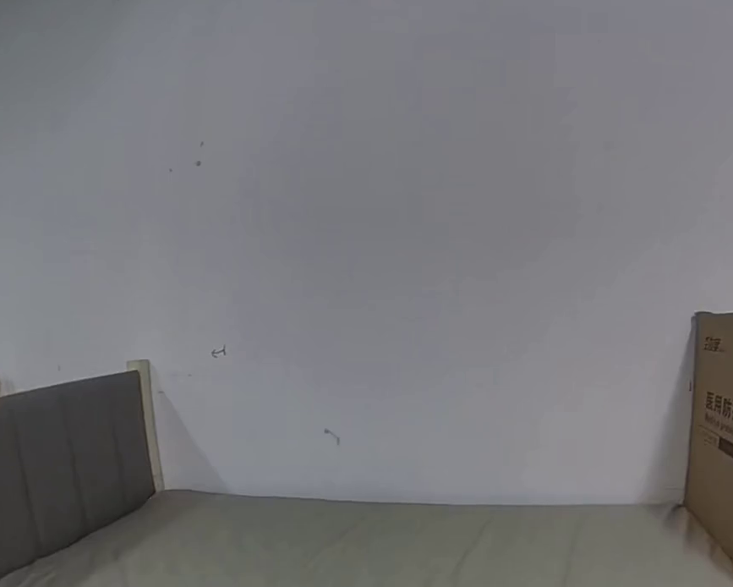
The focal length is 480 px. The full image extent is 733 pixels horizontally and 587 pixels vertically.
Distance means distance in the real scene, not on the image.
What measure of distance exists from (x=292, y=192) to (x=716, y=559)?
1325 millimetres

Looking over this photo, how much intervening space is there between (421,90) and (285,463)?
104.6cm

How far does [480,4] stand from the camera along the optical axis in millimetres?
1190

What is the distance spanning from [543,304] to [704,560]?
2.244 ft

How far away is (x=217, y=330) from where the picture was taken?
52.98 inches

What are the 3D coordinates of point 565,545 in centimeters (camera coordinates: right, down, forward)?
(38.2, 49.8, 80.0)

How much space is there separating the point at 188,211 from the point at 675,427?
146.7 centimetres

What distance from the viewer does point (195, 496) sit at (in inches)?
50.04

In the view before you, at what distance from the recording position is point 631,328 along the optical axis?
1.026m

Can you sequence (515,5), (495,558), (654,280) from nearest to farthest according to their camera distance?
(495,558) < (654,280) < (515,5)

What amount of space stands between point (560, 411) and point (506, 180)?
0.583 metres

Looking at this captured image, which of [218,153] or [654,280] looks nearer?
[654,280]

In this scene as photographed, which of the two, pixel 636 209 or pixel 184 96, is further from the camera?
pixel 184 96

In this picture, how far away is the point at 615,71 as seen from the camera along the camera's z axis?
1067 millimetres

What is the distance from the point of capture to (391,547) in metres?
0.876

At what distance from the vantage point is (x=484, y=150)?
115.7cm

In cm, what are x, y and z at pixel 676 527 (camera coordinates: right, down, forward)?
(66.8, 49.7, 80.2)

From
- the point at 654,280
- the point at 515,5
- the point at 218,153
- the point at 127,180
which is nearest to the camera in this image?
the point at 654,280

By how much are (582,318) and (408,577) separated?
0.711 m

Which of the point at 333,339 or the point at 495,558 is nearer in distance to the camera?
the point at 495,558

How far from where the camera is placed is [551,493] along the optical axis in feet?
3.436

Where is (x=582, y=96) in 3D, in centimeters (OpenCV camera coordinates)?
(50.2, -52.5, 109.0)

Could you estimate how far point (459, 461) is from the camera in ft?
3.684
